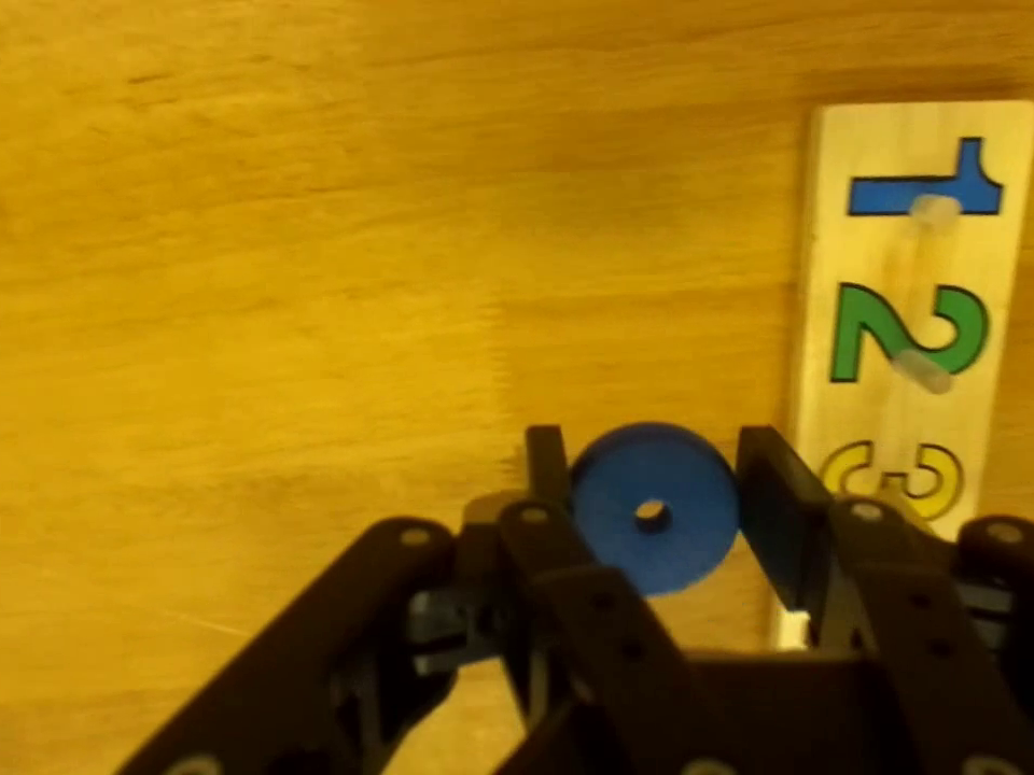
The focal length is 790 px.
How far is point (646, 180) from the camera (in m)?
0.215
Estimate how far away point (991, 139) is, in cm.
19.9
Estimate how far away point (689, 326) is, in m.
0.227
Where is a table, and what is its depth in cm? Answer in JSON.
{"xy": [151, 322], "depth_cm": 23.3}
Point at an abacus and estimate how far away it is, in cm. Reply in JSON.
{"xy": [863, 248], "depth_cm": 20.9}
